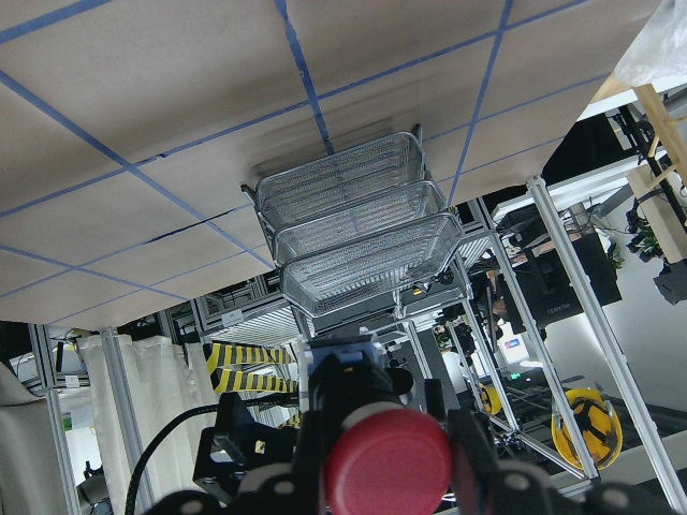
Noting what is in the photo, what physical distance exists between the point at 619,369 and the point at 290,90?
0.979 m

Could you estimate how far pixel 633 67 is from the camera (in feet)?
2.764

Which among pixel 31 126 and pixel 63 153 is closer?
pixel 31 126

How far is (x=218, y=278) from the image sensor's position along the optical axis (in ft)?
3.993

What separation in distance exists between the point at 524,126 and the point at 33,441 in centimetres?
210.5

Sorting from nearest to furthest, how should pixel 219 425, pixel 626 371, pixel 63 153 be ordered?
pixel 219 425 → pixel 63 153 → pixel 626 371

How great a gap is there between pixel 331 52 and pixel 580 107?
59.2 centimetres

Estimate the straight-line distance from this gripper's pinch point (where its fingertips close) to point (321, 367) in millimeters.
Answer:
39

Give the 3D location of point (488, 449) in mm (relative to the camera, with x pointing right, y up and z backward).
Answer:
(37, -50, -129)

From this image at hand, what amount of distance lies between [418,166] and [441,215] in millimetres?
199

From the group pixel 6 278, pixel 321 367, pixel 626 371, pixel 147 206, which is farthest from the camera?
pixel 626 371

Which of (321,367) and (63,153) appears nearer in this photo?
(321,367)

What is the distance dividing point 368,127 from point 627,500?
0.658 m

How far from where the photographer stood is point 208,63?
483 millimetres

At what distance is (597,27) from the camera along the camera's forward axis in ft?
2.148

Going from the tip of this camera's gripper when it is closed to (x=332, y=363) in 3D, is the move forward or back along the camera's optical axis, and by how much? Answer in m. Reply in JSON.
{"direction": "forward", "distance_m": 0.026}

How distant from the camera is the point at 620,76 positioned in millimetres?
862

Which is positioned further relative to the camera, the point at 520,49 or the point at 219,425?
the point at 520,49

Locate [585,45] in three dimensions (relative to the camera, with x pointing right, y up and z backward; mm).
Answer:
(330, 294, -689)

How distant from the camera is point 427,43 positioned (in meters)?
0.566

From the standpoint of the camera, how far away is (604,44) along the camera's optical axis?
70.4 cm

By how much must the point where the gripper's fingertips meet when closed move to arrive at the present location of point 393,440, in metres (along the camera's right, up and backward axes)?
(0.000, 0.009, 0.028)

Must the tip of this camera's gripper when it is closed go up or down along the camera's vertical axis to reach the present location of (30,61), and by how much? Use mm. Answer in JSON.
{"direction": "up", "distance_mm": 220}

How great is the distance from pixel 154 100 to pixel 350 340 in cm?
41.8

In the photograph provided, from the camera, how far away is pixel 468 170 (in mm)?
1043

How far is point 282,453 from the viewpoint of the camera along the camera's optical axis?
10.27 inches

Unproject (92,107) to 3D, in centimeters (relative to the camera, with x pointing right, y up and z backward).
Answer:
(-25.2, 14.7, -48.9)
